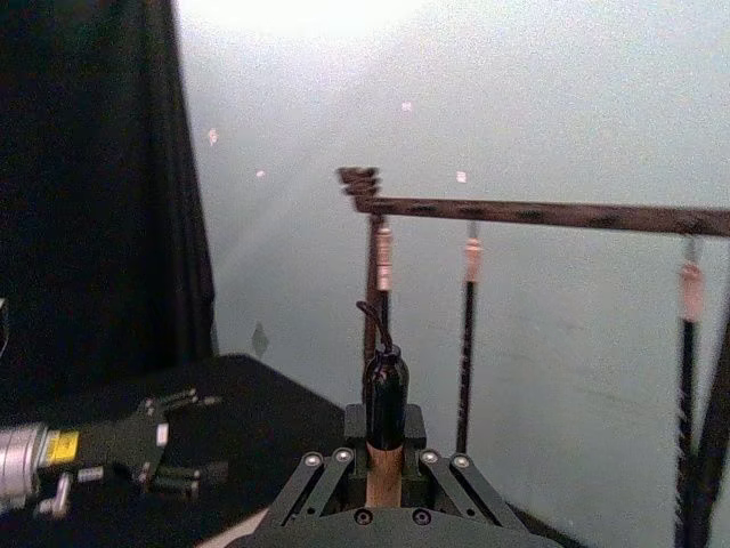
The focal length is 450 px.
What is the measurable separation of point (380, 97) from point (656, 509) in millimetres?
518

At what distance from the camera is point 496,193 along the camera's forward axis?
0.462 metres

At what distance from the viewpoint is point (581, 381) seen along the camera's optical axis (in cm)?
42.6

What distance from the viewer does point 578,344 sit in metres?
0.422

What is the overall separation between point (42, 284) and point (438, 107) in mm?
794

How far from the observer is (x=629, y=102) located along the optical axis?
0.360 metres

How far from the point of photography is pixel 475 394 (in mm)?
523

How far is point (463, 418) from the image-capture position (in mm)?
321

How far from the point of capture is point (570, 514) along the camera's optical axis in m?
0.453

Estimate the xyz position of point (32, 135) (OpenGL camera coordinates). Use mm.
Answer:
(-598, 252, -807)

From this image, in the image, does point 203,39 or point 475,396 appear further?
point 203,39

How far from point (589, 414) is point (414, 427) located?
35.6 centimetres

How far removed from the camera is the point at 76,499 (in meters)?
0.517

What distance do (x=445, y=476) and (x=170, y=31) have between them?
1.088 meters

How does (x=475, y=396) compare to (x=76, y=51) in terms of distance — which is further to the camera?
(x=76, y=51)

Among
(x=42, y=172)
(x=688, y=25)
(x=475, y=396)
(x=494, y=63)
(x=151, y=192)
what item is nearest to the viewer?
(x=688, y=25)

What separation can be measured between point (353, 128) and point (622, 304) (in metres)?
0.393

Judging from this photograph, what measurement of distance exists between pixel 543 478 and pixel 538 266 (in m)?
0.227

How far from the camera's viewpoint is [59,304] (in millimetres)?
864

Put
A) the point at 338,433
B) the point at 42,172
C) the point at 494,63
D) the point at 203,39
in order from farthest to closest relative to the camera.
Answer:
the point at 203,39 > the point at 42,172 > the point at 338,433 > the point at 494,63

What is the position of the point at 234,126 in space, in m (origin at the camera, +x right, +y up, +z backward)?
(-0.241, 0.279, -0.843)

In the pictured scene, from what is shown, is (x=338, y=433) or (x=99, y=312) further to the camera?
(x=99, y=312)

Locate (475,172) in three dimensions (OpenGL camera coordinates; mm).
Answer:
(120, 108, -477)
